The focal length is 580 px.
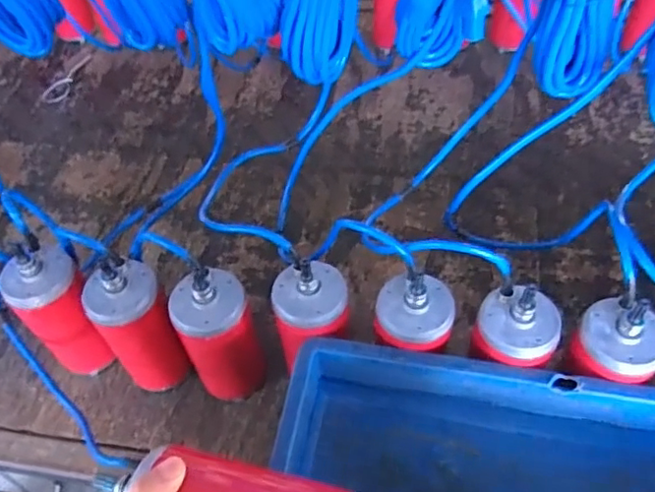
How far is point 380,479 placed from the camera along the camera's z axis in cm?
60.9

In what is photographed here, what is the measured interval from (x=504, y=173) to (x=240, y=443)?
545 mm

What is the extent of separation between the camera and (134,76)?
3.488ft

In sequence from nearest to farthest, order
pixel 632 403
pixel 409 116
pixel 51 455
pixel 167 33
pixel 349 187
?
1. pixel 632 403
2. pixel 167 33
3. pixel 51 455
4. pixel 349 187
5. pixel 409 116

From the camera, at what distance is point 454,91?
1.006 m

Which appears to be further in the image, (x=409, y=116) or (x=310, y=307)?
(x=409, y=116)

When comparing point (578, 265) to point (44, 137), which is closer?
point (578, 265)

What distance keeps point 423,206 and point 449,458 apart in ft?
1.206

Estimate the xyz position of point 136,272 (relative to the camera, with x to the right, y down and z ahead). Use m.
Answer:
(-0.192, 0.026, 0.585)

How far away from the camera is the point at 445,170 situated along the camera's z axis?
0.895 m

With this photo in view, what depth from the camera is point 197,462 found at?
24.99 inches

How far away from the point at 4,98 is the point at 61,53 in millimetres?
138

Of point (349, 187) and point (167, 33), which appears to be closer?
point (167, 33)

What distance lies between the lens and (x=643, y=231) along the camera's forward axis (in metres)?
0.819

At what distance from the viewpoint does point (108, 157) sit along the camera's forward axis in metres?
0.946

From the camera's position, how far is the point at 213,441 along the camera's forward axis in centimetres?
65.8

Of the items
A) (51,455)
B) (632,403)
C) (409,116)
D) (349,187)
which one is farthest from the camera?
(409,116)

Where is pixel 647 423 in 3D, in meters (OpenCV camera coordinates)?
(0.292, 0.162, 0.530)

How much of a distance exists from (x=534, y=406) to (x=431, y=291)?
5.62 inches

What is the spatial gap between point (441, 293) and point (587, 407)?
165 mm

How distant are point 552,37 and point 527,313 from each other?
0.239 m

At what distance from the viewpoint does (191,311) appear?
56.6cm

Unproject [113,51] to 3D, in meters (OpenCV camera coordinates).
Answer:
(-0.407, -0.369, 1.106)
